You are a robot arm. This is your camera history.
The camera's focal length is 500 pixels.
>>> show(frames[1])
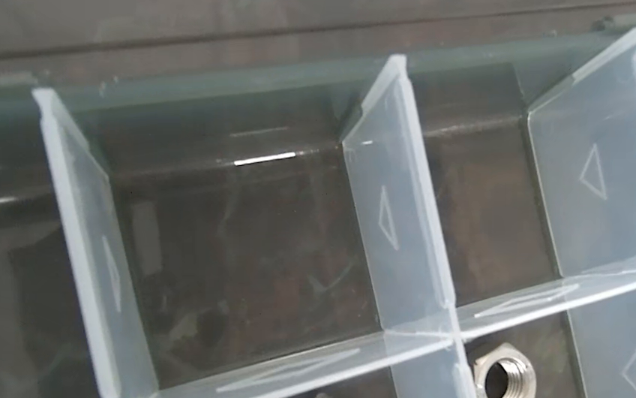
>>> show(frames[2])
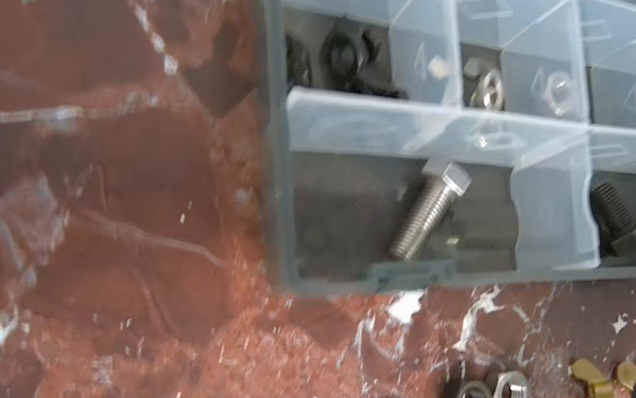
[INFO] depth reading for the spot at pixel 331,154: 25.3 cm
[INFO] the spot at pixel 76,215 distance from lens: 21.3 cm
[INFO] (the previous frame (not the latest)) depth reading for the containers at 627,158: 14.5 cm
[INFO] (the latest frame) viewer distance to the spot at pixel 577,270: 23.0 cm
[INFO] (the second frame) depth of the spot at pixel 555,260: 24.9 cm
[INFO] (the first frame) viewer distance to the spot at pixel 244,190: 16.5 cm
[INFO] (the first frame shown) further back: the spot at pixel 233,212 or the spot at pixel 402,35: the spot at pixel 402,35
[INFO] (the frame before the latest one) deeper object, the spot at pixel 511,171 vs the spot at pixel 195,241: the spot at pixel 511,171
